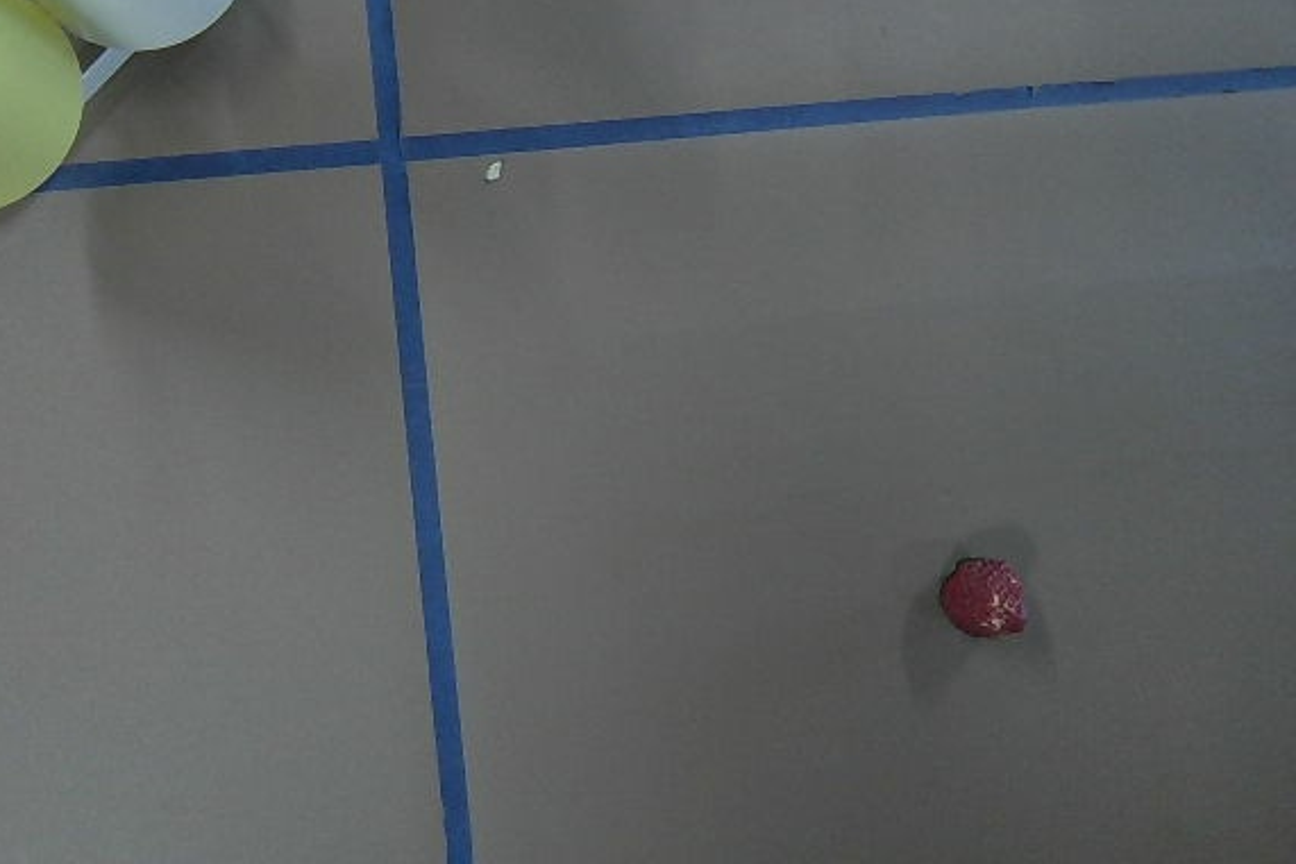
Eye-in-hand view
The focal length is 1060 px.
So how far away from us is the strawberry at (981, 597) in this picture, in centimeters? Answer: 39.5 cm or so.
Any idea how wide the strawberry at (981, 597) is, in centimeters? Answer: About 2.9 cm across.
